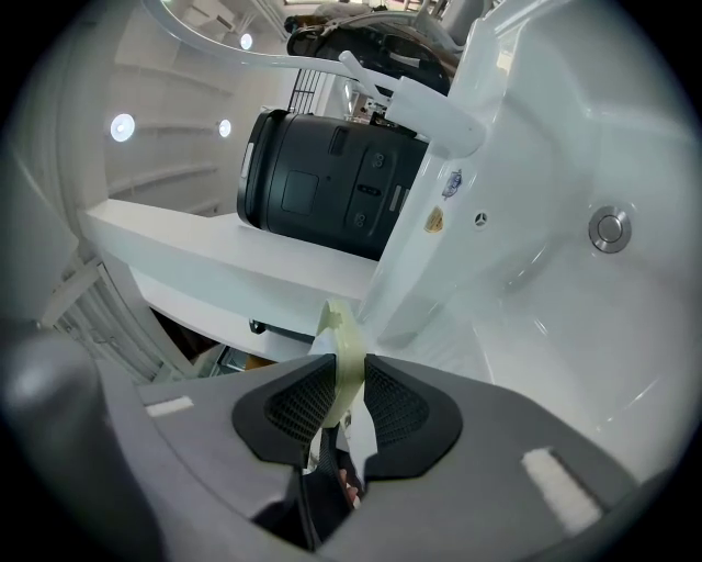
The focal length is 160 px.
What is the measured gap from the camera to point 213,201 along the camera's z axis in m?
4.085

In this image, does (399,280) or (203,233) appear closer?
(399,280)

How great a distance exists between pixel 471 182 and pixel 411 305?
0.185 meters

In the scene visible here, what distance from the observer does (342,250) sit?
0.646 meters

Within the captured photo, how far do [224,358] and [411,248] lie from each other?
2.344 meters

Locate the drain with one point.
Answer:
(609, 226)

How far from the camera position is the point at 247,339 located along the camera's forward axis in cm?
109.0

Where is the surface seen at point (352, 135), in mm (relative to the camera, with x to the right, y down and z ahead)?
(1, -503, 487)

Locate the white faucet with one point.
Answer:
[411,105]

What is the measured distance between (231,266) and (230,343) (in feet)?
3.442

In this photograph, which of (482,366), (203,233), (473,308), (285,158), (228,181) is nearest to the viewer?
(482,366)

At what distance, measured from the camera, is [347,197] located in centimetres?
56.0

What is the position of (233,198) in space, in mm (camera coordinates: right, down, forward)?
(-3614, -2383, 4126)

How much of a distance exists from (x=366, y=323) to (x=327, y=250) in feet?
1.004

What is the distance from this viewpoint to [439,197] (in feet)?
0.678

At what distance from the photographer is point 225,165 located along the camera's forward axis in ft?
11.995

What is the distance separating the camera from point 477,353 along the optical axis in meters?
0.156

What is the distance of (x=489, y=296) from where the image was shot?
187mm

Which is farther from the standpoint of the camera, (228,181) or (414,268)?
(228,181)
